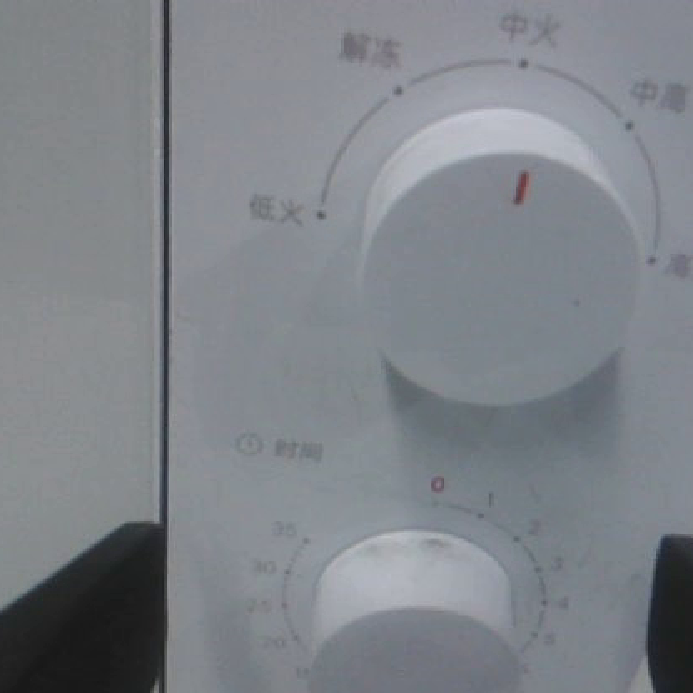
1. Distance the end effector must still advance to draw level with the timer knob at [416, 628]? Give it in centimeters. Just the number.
0.9
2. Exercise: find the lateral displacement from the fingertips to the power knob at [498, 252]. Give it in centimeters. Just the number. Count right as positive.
1.0
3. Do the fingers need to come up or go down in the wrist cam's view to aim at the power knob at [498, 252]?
up
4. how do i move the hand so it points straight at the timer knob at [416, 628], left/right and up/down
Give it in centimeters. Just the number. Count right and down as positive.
(0.0, 1.4)
